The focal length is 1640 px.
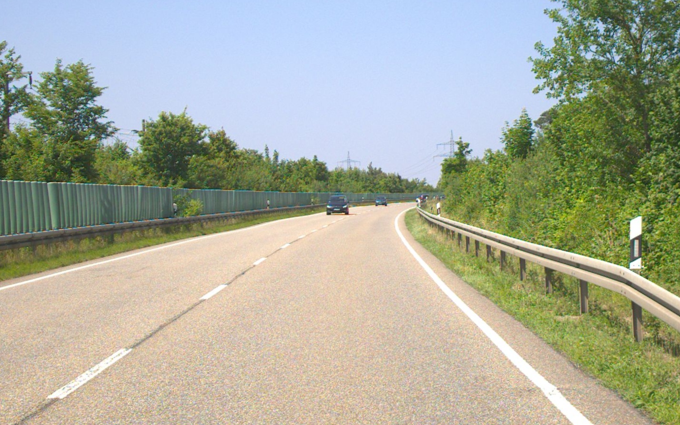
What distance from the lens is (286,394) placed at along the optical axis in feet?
42.1

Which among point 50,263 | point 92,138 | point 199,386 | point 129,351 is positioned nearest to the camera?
point 199,386

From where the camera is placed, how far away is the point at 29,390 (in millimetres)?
12924

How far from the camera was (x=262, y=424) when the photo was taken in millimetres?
11026

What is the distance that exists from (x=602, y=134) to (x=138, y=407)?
102 feet

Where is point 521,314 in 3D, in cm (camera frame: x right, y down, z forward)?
(233, 130, 2097)

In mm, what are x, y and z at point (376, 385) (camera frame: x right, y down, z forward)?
(298, 1400, 13389)

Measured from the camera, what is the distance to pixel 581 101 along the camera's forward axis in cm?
3874

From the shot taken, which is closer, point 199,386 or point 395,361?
point 199,386

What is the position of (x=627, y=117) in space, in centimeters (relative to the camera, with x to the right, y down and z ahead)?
(639, -211, 3640)

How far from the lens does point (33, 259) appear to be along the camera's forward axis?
37.2 metres

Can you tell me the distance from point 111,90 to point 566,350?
48879mm

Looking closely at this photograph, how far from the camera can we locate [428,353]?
53.3 ft

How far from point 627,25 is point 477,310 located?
15976 mm

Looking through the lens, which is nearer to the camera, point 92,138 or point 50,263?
point 50,263

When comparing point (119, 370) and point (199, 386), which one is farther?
point (119, 370)

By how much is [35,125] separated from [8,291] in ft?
87.6

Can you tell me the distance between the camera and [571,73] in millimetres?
36396

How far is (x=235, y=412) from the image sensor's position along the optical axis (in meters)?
11.7

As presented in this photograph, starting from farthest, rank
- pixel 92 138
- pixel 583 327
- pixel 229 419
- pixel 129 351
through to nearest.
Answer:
1. pixel 92 138
2. pixel 583 327
3. pixel 129 351
4. pixel 229 419

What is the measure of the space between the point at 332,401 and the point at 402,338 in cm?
546

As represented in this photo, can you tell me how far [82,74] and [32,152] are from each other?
34.7 ft

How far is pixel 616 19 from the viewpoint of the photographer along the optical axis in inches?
1412
